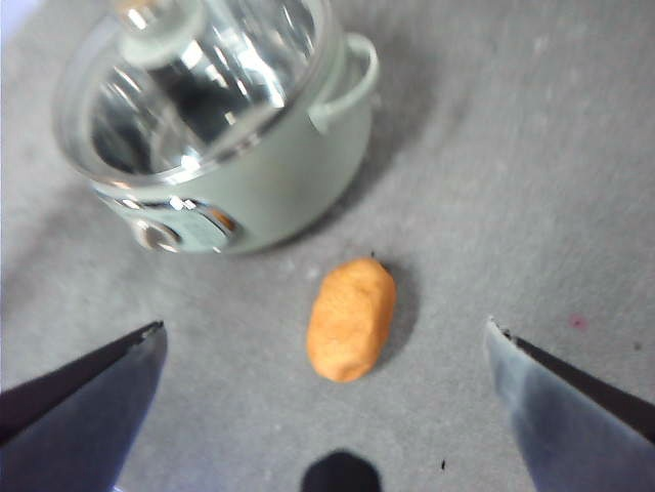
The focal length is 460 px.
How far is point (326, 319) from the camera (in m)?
0.32
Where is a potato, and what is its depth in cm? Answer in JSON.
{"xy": [352, 320], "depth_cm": 31.5}
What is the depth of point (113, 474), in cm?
10.3
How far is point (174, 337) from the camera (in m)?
0.41
